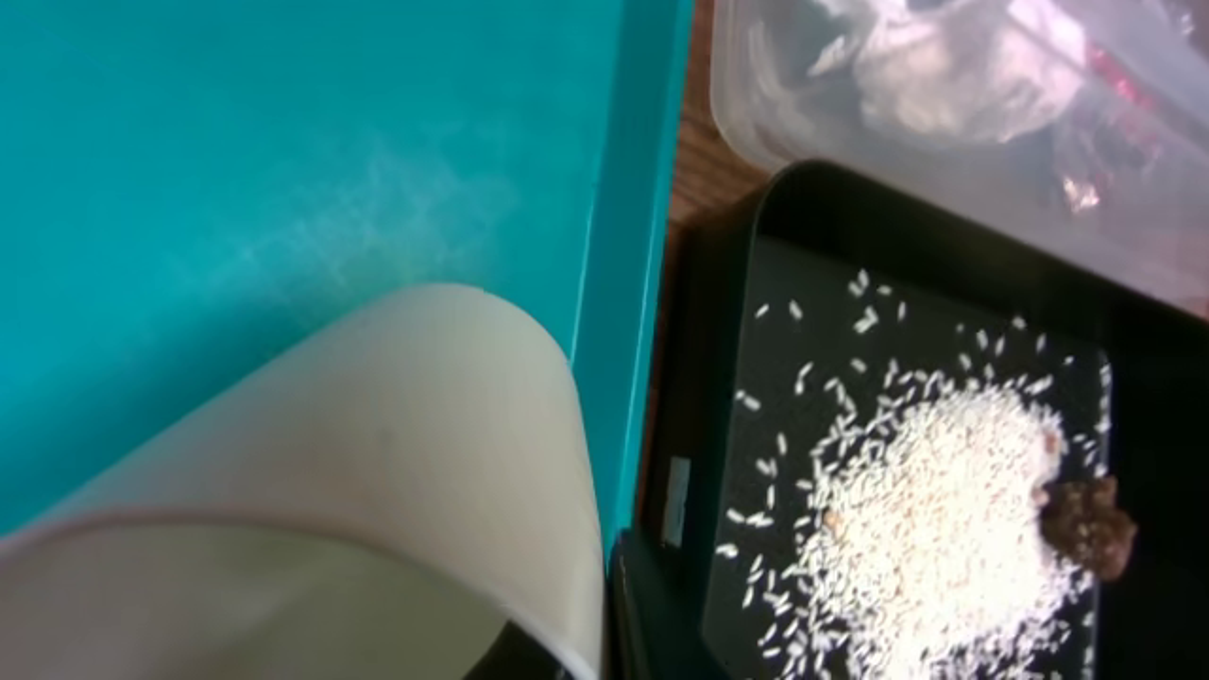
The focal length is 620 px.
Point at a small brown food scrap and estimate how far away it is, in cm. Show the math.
Position in the image: (1089, 529)
Edges: (1082, 482), (1095, 575)
Size in pixels = sqrt((1095 - 1082)**2 + (575 - 482)**2) = 94 px
True size ~ 3.9 cm
Depth = focal length * true size / size in pixels = 620 * 3.9 / 94 = 25.7 cm
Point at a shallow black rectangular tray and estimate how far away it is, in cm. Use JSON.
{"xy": [824, 210], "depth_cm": 18.1}
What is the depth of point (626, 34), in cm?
17.8
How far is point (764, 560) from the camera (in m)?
0.196
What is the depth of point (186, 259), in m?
0.130
